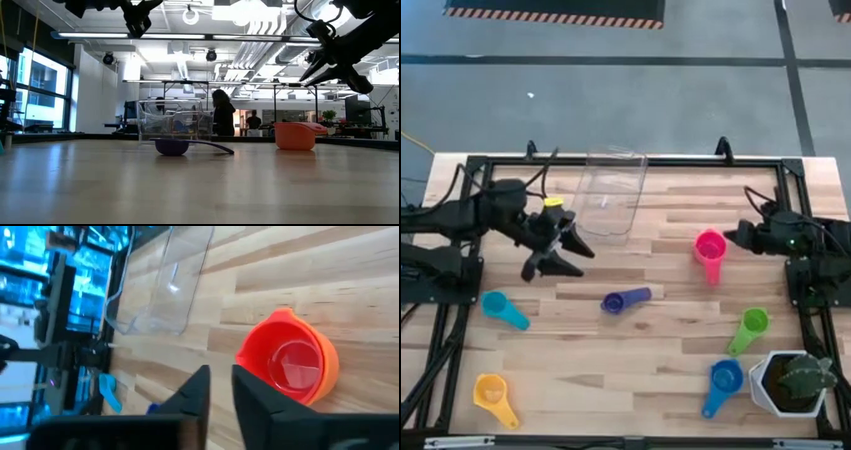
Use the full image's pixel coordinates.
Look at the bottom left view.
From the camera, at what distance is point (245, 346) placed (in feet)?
0.689

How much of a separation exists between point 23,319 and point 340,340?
3.419 metres

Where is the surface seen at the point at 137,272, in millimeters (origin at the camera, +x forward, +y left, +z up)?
(607, 199, 200)

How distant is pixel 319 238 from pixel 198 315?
0.207 meters

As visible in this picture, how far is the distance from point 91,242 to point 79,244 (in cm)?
32.9

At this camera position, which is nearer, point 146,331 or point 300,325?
point 300,325

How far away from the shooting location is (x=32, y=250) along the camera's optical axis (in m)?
2.667

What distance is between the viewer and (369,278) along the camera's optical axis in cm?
18.4

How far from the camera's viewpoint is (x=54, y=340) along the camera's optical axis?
89.8 centimetres

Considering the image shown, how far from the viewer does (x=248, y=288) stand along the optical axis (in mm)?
287

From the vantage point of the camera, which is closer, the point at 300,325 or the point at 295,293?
the point at 300,325

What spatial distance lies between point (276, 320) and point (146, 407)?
382 mm

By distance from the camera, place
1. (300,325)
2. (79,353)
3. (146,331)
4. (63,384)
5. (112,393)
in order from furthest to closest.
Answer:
(63,384), (79,353), (112,393), (146,331), (300,325)

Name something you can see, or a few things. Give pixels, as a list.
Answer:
- clear basket (165, 288)

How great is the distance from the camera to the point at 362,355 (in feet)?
0.591

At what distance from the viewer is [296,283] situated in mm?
235

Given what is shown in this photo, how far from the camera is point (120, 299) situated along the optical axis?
2.252 ft

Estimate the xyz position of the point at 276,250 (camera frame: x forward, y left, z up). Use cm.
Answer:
(26.1, -9.5, 11.3)
